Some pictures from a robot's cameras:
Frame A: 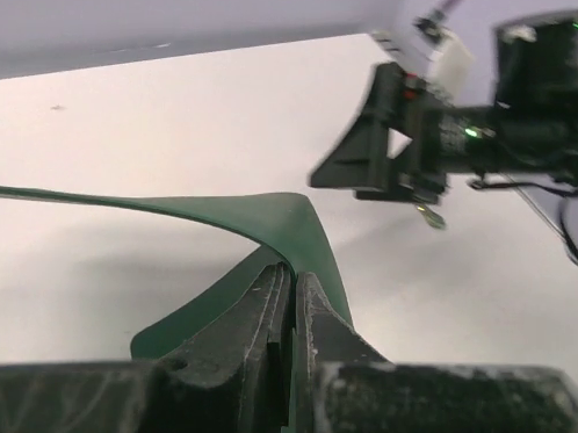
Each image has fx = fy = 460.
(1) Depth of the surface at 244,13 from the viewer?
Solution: ~74.0 centimeters
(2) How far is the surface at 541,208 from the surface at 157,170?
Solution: ~60.4 centimeters
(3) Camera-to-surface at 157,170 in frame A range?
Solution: ~57.1 centimeters
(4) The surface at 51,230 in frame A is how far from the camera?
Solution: ~49.3 centimeters
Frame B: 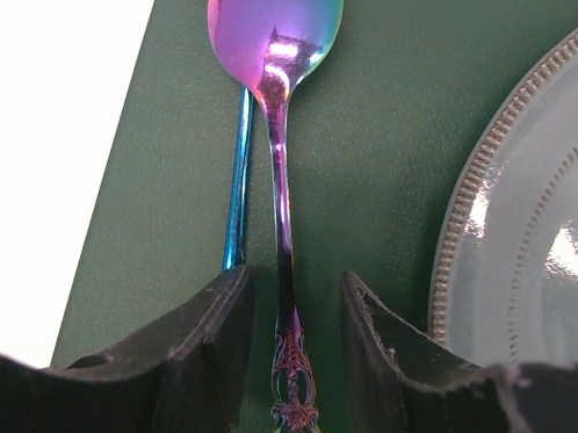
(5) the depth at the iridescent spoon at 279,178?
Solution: ~15.1 centimeters
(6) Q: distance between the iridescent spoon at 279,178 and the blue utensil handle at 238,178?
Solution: ~1.6 centimeters
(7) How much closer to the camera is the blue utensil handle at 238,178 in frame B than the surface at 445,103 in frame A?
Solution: 22.1 centimeters
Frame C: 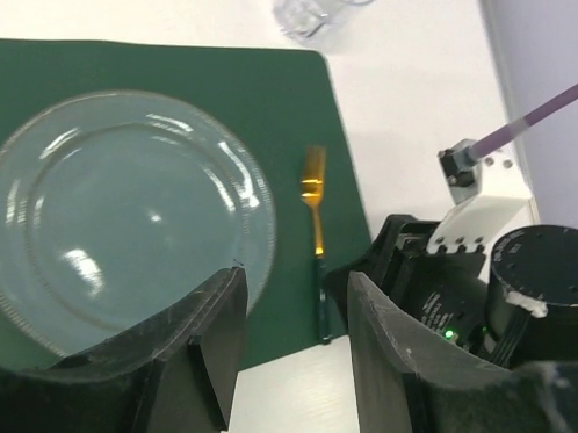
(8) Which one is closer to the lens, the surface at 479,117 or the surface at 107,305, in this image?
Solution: the surface at 107,305
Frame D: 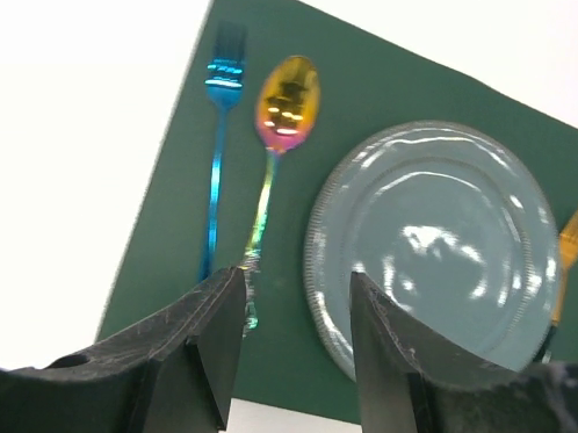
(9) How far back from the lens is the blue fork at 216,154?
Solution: ~32.7 centimeters
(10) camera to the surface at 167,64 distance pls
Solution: ~32.7 centimeters
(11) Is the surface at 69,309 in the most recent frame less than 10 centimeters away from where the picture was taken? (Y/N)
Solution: N
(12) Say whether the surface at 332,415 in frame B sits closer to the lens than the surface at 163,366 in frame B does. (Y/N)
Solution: N
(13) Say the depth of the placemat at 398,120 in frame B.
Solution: ~15.6 centimeters
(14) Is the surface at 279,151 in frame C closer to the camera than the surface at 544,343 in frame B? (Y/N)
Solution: N
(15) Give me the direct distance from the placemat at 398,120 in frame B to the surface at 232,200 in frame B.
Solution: ~6.4 centimeters
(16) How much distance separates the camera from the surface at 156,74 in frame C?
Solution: ~40.8 centimeters
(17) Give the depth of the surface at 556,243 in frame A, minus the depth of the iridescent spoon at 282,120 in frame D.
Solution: 33.4 centimeters
